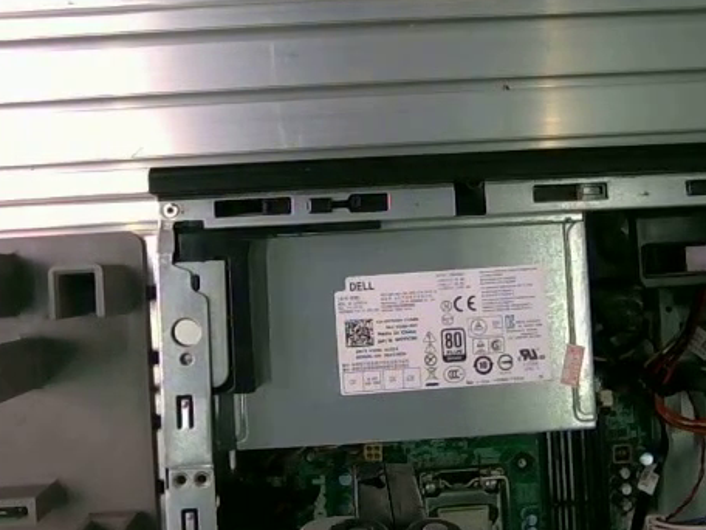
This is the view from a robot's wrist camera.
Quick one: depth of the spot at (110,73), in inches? roughly 14.9in
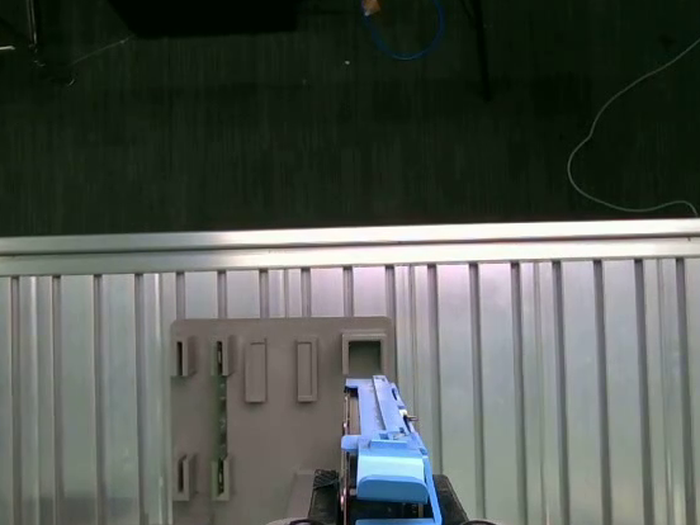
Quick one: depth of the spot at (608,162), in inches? roughly 52.9in
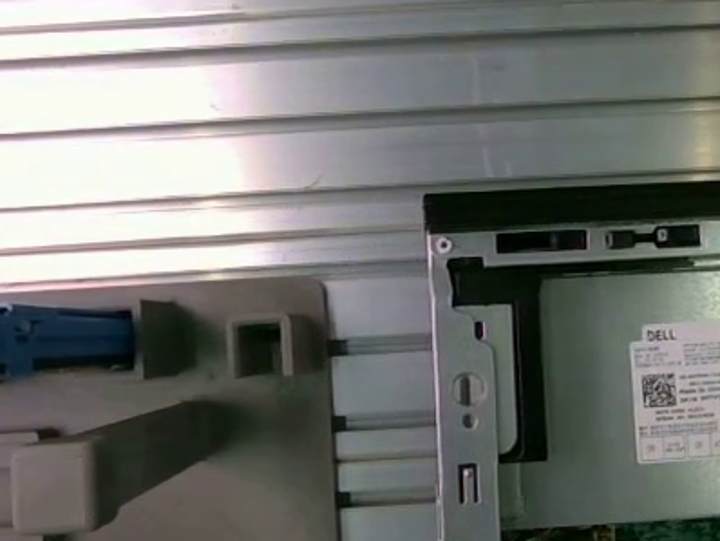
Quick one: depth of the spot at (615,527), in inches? roughly 13.2in
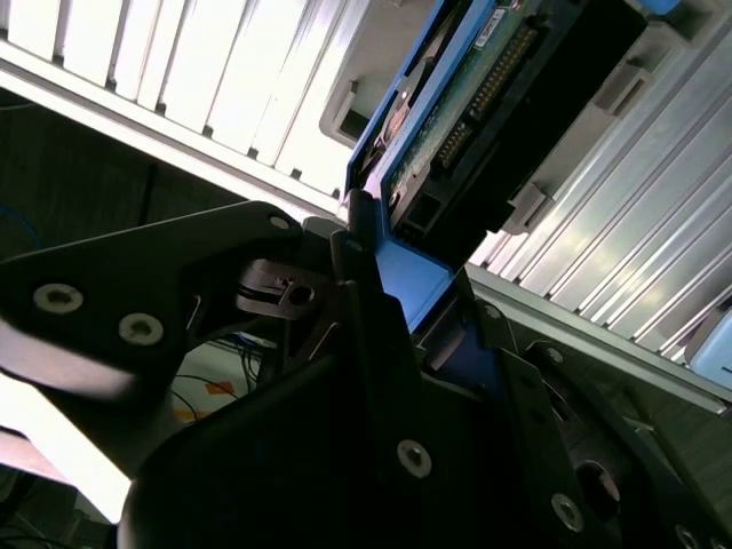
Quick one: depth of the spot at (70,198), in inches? roughly 51.2in
